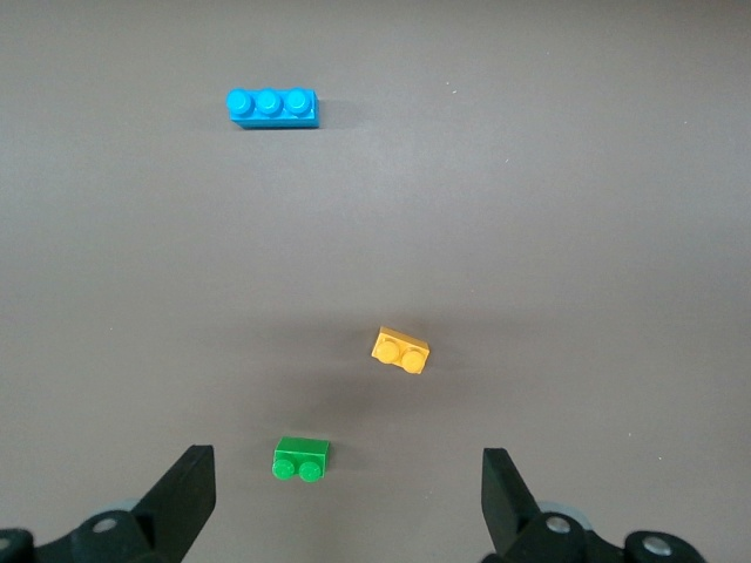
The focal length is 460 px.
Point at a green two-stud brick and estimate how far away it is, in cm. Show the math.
Location: (298, 456)
Edge pixels: (274, 457), (327, 461)
Size in the image = √((327 − 274)² + (461 − 457)²) = 53 px
Real size ≈ 6.3 cm
Depth = focal length × real size ÷ size in the image = 460 × 6.3 ÷ 53 = 54.7 cm
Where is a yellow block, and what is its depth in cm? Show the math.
Location: (394, 348)
Edge pixels: (375, 341), (425, 359)
Size in the image = √((425 − 375)² + (359 − 341)²) = 53 px
Real size ≈ 6.0 cm
Depth = focal length × real size ÷ size in the image = 460 × 6.0 ÷ 53 = 52.1 cm
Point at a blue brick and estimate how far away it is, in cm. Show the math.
Location: (266, 108)
Edge pixels: (228, 108), (318, 108)
Size in the image = 318 − 228 = 90 px
Real size ≈ 9.6 cm
Depth = focal length × real size ÷ size in the image = 460 × 9.6 ÷ 90 = 49.1 cm
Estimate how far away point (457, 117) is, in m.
0.53
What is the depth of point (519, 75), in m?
0.53
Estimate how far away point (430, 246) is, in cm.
55.2
